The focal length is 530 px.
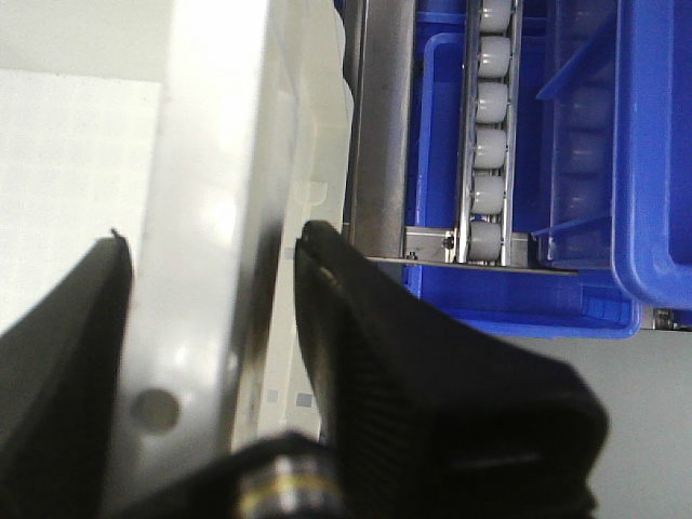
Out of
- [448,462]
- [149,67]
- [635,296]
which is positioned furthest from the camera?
[149,67]

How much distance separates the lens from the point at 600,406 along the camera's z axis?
0.198 feet

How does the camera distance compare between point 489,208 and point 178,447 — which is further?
point 489,208

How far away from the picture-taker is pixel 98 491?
0.254 ft

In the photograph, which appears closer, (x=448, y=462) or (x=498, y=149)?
(x=448, y=462)

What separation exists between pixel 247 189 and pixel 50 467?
4.8 centimetres

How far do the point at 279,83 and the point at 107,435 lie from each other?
6.9 centimetres

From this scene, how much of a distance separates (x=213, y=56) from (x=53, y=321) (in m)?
0.049

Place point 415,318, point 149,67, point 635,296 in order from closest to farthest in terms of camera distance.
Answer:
point 415,318 < point 635,296 < point 149,67

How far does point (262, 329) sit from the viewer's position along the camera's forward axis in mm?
104

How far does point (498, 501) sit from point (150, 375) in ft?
0.165

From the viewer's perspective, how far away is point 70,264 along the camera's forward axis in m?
0.313

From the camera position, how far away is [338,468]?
0.070m

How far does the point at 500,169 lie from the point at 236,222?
0.331m

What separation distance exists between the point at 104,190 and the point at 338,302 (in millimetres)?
268

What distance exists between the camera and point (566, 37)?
1.109ft

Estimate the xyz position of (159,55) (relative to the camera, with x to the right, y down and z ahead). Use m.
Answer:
(-0.096, -0.097, 0.282)

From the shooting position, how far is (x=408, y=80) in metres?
0.367

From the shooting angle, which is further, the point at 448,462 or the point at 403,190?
the point at 403,190

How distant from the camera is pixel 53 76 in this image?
320 millimetres

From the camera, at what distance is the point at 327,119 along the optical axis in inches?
11.20

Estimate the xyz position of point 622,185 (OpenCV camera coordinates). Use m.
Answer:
(0.115, -0.023, 0.223)

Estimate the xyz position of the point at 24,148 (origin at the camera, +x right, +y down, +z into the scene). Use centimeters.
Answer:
(-18.8, -5.4, 31.9)
